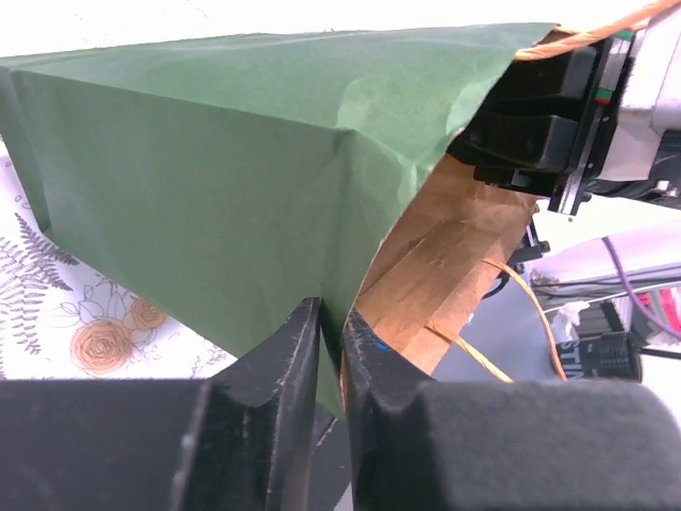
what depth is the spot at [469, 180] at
271 millimetres
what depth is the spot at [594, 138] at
181 millimetres
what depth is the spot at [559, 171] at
186 millimetres
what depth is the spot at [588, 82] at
173 millimetres
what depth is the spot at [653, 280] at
690 millimetres
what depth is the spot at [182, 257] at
174 millimetres
